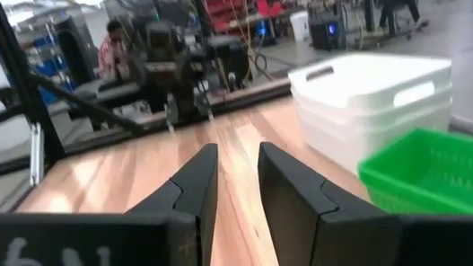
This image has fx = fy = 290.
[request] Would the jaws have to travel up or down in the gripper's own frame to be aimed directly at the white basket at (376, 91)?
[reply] Down.
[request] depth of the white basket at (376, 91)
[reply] Approximately 349 millimeters.
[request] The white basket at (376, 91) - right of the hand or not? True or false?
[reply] True.
